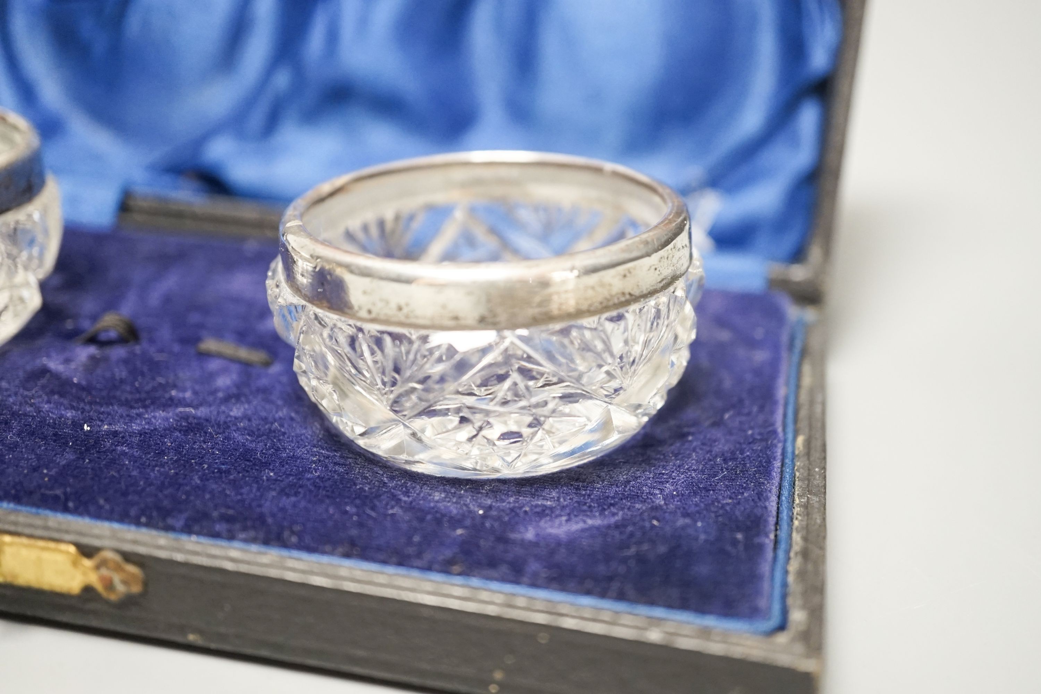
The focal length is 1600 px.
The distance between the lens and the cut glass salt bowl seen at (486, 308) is 0.20 metres.
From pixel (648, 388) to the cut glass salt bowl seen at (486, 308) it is 0.03 metres.
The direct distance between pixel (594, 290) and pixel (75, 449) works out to 0.08 metres.
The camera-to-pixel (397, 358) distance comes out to 0.21 metres.
